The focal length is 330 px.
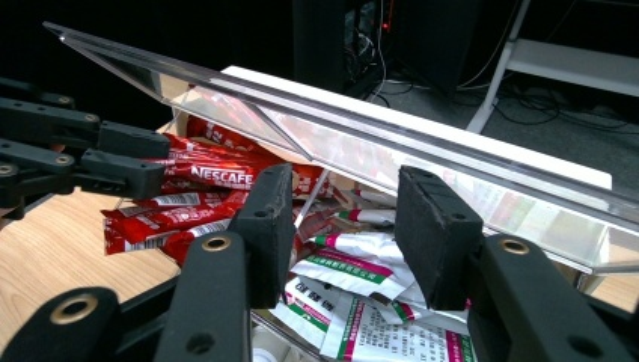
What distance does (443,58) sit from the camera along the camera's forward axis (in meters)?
1.565

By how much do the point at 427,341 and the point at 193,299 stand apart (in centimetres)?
14.4

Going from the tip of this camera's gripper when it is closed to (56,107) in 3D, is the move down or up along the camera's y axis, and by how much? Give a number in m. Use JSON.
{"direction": "up", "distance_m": 0.051}

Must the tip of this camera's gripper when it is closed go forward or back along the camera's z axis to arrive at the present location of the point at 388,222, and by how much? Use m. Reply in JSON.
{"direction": "forward", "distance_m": 0.078}

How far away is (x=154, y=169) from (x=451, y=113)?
5.861 feet

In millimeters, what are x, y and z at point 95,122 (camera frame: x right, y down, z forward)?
(-135, -35, 196)

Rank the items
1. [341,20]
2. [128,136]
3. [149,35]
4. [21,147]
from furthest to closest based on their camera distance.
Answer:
1. [341,20]
2. [149,35]
3. [128,136]
4. [21,147]

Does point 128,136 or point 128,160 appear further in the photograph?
point 128,136

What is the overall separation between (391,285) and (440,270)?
3.51 inches

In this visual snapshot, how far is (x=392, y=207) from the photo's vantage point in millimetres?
199

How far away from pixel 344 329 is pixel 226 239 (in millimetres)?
120

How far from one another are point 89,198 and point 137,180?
0.440 meters

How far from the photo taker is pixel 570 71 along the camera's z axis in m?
1.438

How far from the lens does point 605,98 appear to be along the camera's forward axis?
170.1 centimetres

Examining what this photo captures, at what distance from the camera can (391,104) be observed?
1835 millimetres

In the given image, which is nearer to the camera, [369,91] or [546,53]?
[546,53]

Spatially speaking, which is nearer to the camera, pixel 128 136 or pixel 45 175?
pixel 45 175

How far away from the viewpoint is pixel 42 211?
0.511 meters

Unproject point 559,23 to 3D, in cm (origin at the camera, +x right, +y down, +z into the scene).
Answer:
(113.9, -74.4, 153.7)

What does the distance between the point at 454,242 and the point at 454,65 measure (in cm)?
165.4

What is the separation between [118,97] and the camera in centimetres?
109.9

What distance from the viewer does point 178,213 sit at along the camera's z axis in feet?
0.658

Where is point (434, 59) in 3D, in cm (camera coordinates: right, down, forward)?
(57.8, -60.5, 163.0)

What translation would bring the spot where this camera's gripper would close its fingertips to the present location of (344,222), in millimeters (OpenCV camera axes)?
(7, 20, 95)

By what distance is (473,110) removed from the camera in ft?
5.761

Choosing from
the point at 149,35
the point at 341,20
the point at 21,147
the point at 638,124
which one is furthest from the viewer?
the point at 638,124

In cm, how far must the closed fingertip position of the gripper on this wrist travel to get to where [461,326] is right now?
11.2
